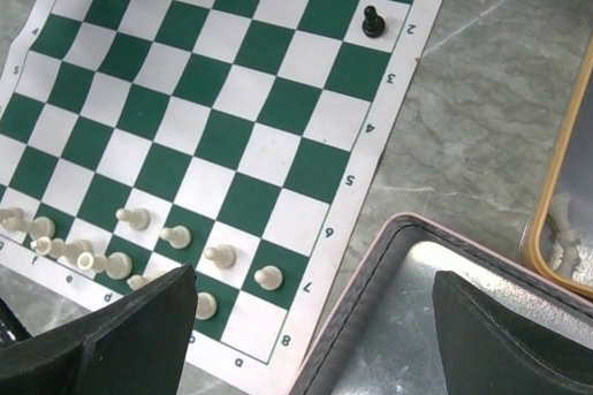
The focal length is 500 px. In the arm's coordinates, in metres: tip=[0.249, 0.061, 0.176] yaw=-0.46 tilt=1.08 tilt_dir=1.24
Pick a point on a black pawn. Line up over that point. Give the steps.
Black pawn: at (374, 25)
Going straight down, the gripper lands at: (390, 300)
Gap right in the picture ~ -0.004 m
Gap up in the picture ~ 0.182 m
Picture right, in the arm's axes = (cos(yaw), sin(yaw)) = (cos(-0.46), sin(-0.46)) = (0.896, -0.444)
Picture up, in the arm's axes = (-sin(yaw), cos(yaw)) = (0.444, 0.896)
Move = gap right * picture right + gap up * picture up = -0.004 * (0.896, -0.444) + 0.182 * (0.444, 0.896) = (0.077, 0.165) m
New position = tip + move = (0.249, 0.061) + (0.077, 0.165) = (0.326, 0.226) m
Length of the move = sqrt(0.077**2 + 0.165**2) = 0.182 m
Lined up before moving (within 0.02 m)? 0.182 >= 0.02, so no
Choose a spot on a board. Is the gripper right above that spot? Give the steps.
Board: at (198, 95)
Going straight down, the gripper lands at: (390, 300)
Gap right in the picture ~ -0.138 m
Gap up in the picture ~ 0.152 m
Picture right, in the arm's axes = (cos(yaw), sin(yaw)) = (cos(-0.46), sin(-0.46)) = (0.896, -0.444)
Picture up, in the arm's axes = (-sin(yaw), cos(yaw)) = (0.444, 0.896)
Move = gap right * picture right + gap up * picture up = -0.138 * (0.896, -0.444) + 0.152 * (0.444, 0.896) = (-0.056, 0.197) m
New position = tip + move = (0.249, 0.061) + (-0.056, 0.197) = (0.193, 0.258) m
Length of the move = sqrt((-0.056)**2 + 0.197**2) = 0.205 m
Lined up (within 0.02 m)? 0.205 >= 0.02, so no
